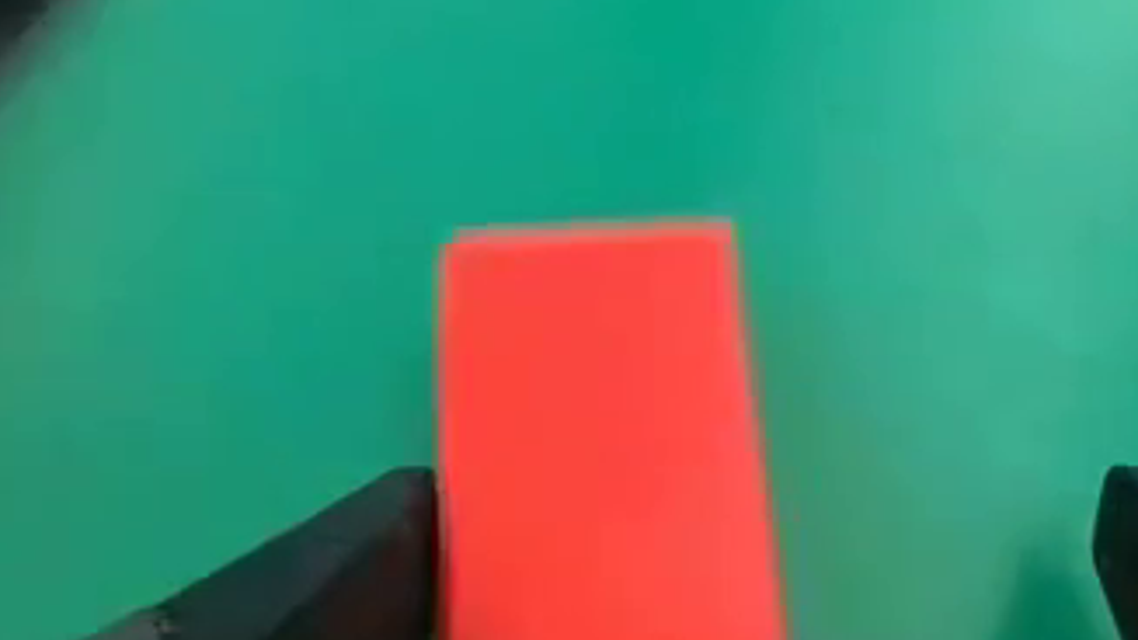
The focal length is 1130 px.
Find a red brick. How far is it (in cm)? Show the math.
Pixel: (600, 540)
Opposite edges: (439, 562), (773, 547)
Apparent size = sqrt((773 - 439)^2 + (562 - 547)^2) = 334 px
Physical size: about 2.8 cm
Distance from the camera = focal length * physical size / apparent size = 1130 * 2.8 / 334 = 9.5 cm
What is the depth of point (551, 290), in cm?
10.7
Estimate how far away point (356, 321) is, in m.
0.129
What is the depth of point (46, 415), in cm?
12.2
